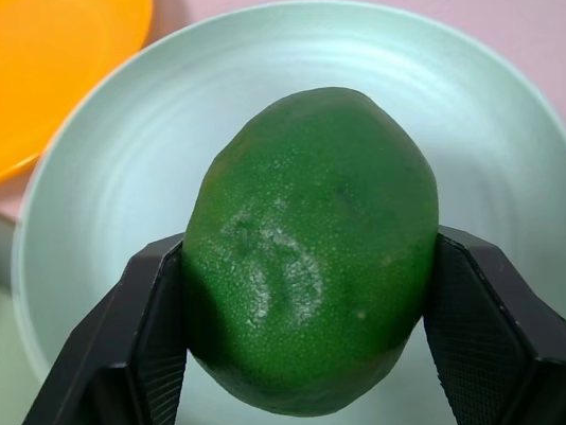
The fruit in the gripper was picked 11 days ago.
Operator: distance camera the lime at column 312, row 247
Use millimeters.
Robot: 73 millimetres from the camera.
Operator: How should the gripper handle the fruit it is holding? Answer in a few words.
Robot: Hold it gently but firmly.
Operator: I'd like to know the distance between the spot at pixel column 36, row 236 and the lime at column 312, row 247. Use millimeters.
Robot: 127 millimetres or so.
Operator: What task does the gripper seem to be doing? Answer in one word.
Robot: Grasping
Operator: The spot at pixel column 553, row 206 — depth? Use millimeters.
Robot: I'd estimate 149 millimetres.
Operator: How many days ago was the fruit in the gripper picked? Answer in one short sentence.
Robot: It was picked 11 days ago.
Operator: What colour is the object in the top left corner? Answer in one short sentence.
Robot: It is orange.
